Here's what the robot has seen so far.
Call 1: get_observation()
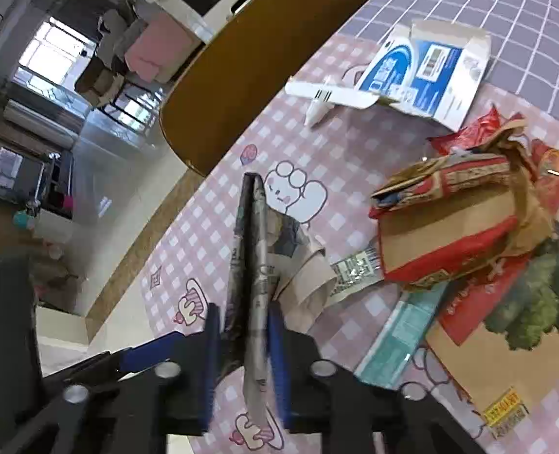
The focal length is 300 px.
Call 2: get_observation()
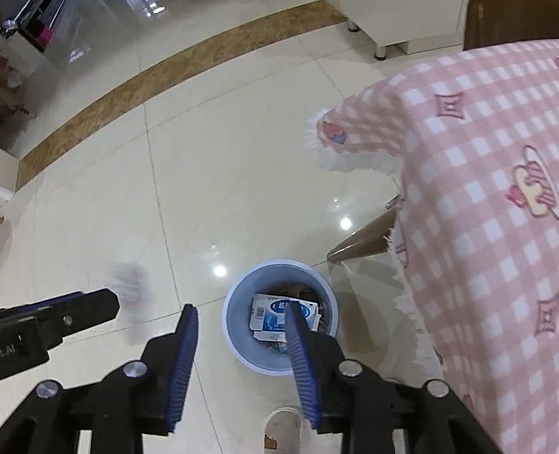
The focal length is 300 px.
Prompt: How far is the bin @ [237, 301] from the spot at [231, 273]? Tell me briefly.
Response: Around 10.1 in.

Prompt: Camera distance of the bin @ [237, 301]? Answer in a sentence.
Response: I'd say 26.1 in.

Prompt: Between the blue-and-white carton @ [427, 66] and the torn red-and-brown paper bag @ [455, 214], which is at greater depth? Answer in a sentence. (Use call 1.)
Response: The blue-and-white carton is the farther one.

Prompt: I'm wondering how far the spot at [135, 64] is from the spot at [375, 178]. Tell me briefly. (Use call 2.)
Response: Approximately 55.8 in.

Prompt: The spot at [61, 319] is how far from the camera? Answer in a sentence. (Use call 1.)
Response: The depth is 69.0 in.

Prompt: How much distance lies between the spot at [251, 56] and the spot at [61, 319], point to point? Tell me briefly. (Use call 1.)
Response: Close to 91.2 in.

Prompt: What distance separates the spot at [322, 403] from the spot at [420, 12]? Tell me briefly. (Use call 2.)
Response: Looks like 51.6 in.

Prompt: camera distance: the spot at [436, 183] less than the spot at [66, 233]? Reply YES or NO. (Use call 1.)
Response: YES.

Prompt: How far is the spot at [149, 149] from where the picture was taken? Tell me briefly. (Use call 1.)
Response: Close to 88.3 in.

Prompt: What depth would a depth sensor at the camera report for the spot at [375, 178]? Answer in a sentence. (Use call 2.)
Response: The camera is 36.5 in from the spot at [375, 178].

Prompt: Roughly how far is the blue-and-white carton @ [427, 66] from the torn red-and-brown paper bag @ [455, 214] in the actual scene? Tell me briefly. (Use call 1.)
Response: Around 6.9 in.

